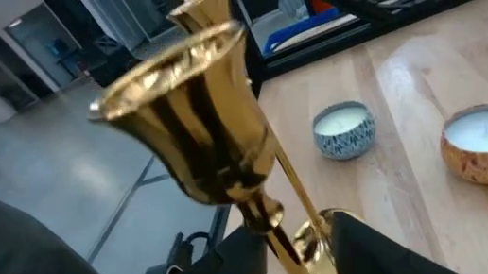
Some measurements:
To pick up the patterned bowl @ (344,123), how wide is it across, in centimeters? 5.8 cm
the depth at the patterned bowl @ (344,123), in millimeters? Roughly 296 mm.
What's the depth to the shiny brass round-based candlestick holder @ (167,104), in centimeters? Estimated at 6.6 cm.
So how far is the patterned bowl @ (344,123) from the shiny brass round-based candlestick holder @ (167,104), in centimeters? roughly 25.1 cm
